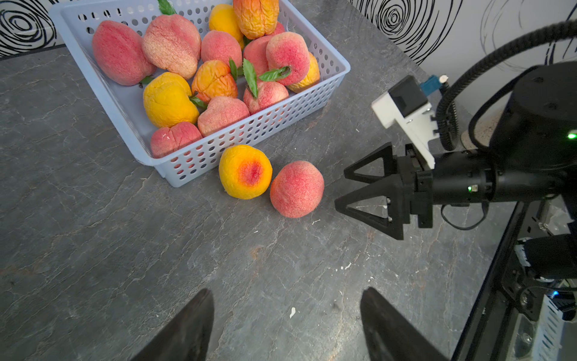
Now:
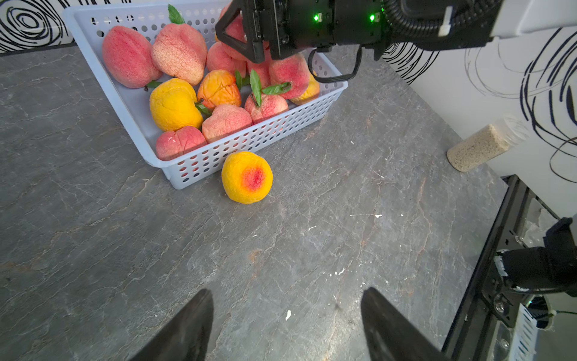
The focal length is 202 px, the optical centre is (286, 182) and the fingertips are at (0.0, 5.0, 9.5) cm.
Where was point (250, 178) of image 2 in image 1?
[248, 172]
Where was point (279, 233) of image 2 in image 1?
[282, 229]
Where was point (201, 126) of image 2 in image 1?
[197, 121]
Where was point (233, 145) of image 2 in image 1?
[230, 139]
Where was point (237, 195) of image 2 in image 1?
[235, 191]
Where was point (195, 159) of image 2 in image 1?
[189, 155]
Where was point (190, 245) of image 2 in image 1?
[190, 243]
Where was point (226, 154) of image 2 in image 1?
[222, 149]
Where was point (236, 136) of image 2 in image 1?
[231, 129]
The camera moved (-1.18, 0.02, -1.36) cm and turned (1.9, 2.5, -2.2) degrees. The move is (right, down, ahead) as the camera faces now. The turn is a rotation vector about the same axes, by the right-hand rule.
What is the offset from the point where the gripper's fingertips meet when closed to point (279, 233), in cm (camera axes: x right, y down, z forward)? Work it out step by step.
Match in image 1: (282, 229)
Lens distortion: small
Corrected for the turn = (282, 229) rotated by (-1.9, -2.5, 2.2) degrees = (271, 236)
Disparity in x = 271 − 279 = -8 px, too small to triangulate
Depth by eye ≈ 30.3 cm
Right of the camera ≈ -1.0 cm
Down from the camera ≈ 7.3 cm
Offset = (right, down, depth) − fingertips = (-1.0, 7.3, 30.3) − (0.0, 5.0, 9.5) = (-1.0, 2.3, 20.8) cm
Would the fingertips close on that exact spot? no
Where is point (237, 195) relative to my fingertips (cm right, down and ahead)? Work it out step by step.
Match in image 1: (235, 191)
Lens distortion: small
Corrected for the turn = (235, 191) rotated by (-1.9, -2.5, 2.2) degrees = (225, 196)
Disparity in x = 225 − 237 = -12 px
Pixels from centre = 225 − 286 = -61 px
Depth = (focal length × move right − pixels from centre × move ahead) ÷ disparity = (202 × (-1.18) − (-61) × (-1.36)) ÷ (-12) = (-238.36 − 82.96) ÷ (-12) = -321.32 ÷ (-12) = 26.8 cm
Right of the camera = (x − centre x) × depth ÷ focal length = (237 − 286) × 26.8 ÷ 202 = -6.5 cm
Down from the camera = (y − centre y) × depth ÷ focal length = (195 − 182) × 26.8 ÷ 202 = 1.7 cm
Offset = (right, down, depth) − fingertips = (-6.5, 1.7, 26.8) − (0.0, 5.0, 9.5) = (-6.5, -3.3, 17.3) cm
Would the fingertips close on that exact spot? no
